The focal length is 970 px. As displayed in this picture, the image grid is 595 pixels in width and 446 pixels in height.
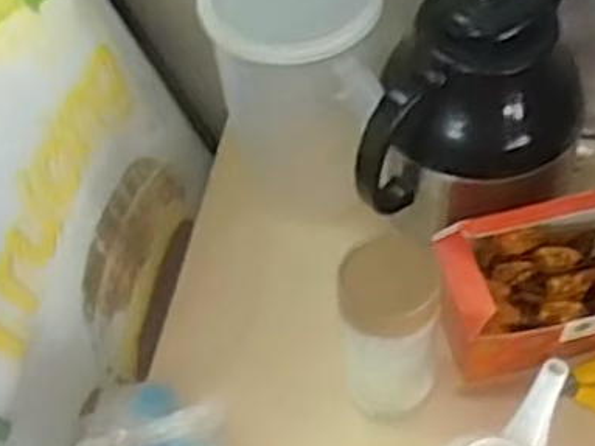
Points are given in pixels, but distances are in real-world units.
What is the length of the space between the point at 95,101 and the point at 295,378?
0.27m

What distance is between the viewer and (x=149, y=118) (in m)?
0.84

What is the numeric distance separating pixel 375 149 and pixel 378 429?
0.21 meters

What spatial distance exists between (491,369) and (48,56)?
0.39 metres

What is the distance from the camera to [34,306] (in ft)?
2.21

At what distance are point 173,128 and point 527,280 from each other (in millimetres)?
341

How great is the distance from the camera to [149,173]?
0.83m

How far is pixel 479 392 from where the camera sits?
709 mm

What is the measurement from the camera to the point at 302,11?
0.71 m

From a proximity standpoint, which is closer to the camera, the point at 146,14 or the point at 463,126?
the point at 463,126

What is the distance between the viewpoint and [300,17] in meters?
0.71

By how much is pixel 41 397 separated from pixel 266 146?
260 millimetres

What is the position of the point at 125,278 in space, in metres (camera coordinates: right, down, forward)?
(-0.137, 0.045, 0.781)

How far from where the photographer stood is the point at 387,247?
26.20 inches

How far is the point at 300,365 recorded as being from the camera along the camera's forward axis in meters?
0.77

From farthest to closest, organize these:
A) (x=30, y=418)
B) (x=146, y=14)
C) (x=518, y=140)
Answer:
1. (x=146, y=14)
2. (x=518, y=140)
3. (x=30, y=418)

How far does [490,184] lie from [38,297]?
0.34 m

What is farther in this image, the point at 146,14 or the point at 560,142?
the point at 146,14

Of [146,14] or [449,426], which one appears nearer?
[449,426]

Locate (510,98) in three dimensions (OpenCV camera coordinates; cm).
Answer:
(15.4, -9.0, 70.4)

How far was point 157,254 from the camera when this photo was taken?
82.2cm

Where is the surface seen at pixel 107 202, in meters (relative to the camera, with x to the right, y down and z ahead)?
(-0.148, -0.016, 0.772)

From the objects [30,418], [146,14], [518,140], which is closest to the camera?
[30,418]
